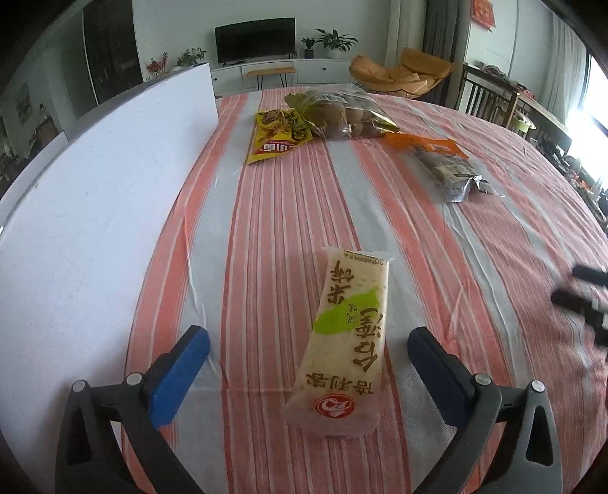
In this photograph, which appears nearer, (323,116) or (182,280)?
(182,280)

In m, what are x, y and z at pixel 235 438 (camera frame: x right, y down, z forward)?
(-0.034, 0.083, 0.083)

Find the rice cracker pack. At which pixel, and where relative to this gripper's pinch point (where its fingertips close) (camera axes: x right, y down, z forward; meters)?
(342, 334), offset (0.016, -0.002, -0.031)

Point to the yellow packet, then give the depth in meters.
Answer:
(277, 135), 0.216 meters

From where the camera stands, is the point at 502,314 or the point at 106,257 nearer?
the point at 106,257

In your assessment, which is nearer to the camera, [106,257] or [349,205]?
[106,257]

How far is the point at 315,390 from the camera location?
0.088 metres

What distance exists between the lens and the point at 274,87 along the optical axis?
201.7 centimetres

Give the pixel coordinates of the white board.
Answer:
[106, 182]

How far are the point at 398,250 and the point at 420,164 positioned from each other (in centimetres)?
13.7

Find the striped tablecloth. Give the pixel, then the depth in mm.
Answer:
[266,213], 168 mm

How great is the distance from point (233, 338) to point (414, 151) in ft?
0.810

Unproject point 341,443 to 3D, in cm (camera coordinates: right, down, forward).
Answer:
(1.5, 8.3, 8.3)

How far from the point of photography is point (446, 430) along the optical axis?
3.17 inches

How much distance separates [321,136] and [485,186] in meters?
0.184

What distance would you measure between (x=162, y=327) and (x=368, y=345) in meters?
0.113

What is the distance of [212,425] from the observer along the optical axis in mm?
86

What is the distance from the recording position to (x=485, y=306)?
12.1 cm

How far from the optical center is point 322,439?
0.085 m

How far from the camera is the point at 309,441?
8.4cm

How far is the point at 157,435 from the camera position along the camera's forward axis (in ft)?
0.127
